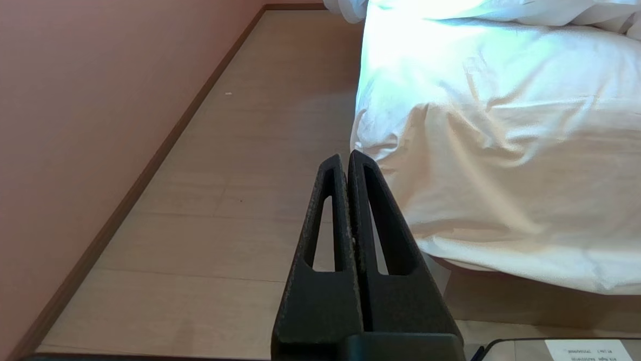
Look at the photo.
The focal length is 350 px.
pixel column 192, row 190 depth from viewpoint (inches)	43
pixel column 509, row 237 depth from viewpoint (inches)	20
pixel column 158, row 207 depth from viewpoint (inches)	41
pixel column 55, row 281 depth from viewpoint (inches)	31
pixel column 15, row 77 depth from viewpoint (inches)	27
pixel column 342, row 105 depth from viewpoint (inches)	57
